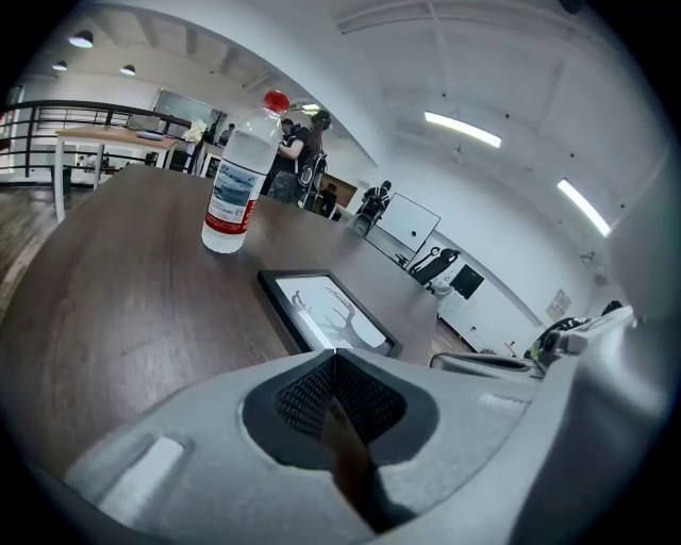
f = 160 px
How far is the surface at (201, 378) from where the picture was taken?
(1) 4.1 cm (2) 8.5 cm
2
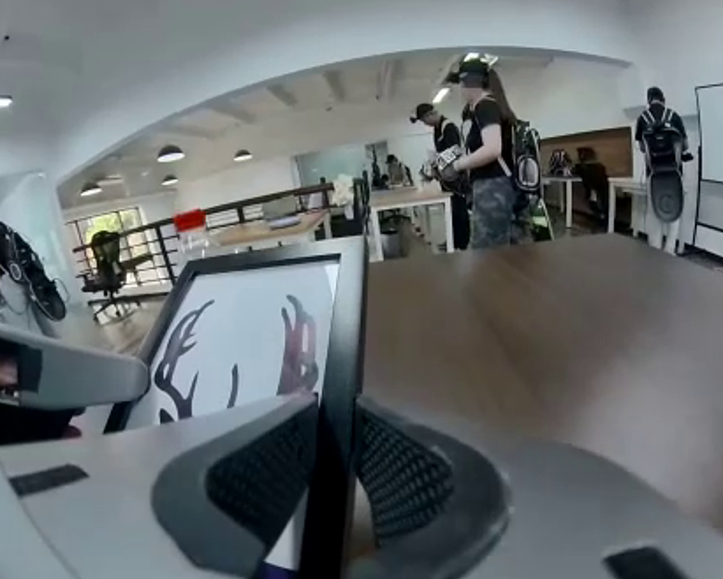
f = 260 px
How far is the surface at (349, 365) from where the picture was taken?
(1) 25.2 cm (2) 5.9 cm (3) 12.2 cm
3
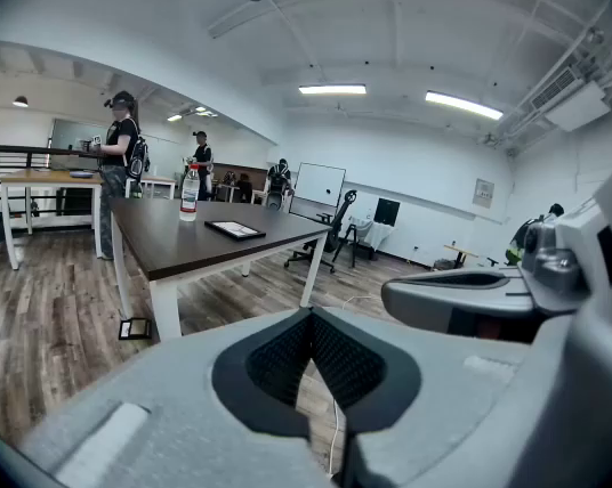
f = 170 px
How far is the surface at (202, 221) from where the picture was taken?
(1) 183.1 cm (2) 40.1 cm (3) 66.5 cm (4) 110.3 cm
3
